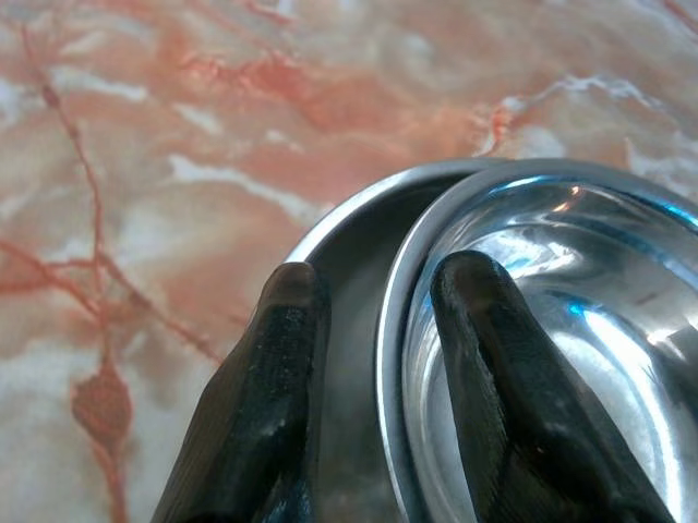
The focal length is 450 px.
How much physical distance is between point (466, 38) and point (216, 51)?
0.144m

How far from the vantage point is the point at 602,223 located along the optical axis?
0.497 feet

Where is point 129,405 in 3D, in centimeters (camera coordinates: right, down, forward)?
(-6.3, 4.0, 12.6)

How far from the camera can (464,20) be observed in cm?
27.0

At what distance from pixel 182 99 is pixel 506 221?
0.460ft

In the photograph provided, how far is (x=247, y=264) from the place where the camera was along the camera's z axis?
15.7cm

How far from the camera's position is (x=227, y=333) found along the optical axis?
0.143 meters

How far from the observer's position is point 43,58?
18.1cm

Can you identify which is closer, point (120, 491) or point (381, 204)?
point (120, 491)

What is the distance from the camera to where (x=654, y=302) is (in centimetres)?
15.5

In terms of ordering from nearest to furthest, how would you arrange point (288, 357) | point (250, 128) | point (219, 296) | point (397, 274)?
point (288, 357), point (397, 274), point (219, 296), point (250, 128)

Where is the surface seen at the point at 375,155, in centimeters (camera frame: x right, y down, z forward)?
(1.1, -4.8, 19.6)

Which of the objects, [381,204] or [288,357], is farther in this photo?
[381,204]

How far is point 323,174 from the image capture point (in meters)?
0.184

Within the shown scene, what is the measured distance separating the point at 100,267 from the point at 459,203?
0.114 meters

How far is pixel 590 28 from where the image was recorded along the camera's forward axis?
0.301 m

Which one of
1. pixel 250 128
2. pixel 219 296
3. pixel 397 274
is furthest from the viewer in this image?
pixel 250 128

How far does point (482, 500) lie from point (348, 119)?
0.170 m

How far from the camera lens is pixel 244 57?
0.689 ft

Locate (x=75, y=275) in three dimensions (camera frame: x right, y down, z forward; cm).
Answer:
(-8.7, 0.3, 14.1)

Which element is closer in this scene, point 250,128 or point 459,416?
point 459,416

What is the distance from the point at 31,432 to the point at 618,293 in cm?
18.7

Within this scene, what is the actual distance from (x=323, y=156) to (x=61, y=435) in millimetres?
132
